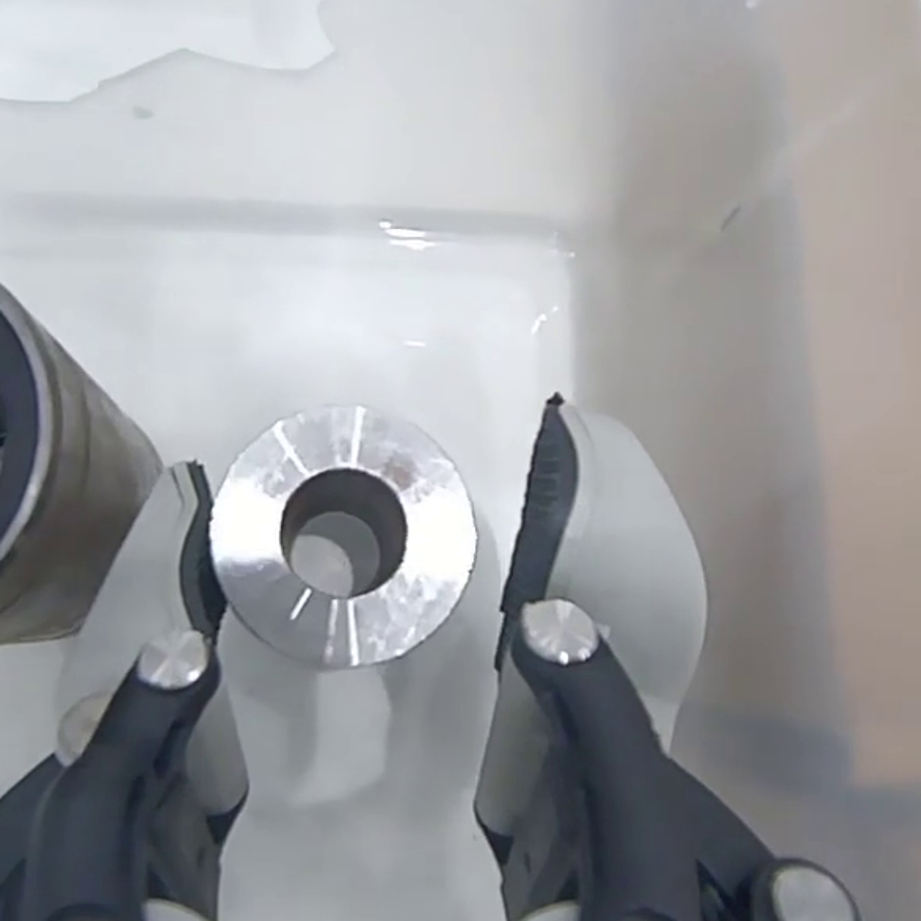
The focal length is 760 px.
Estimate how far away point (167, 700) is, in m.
0.084
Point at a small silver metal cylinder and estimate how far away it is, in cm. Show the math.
Position in the image: (323, 490)
Opposite edges: (250, 444), (435, 629)
Apparent size = √((435 − 250)² + (629 − 444)²) = 262 px
Actual size ≈ 3.7 cm
Distance = focal length × actual size / apparent size = 760 × 3.7 / 262 = 10.7 cm
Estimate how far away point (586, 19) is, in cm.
11.5
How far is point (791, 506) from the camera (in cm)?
10.1
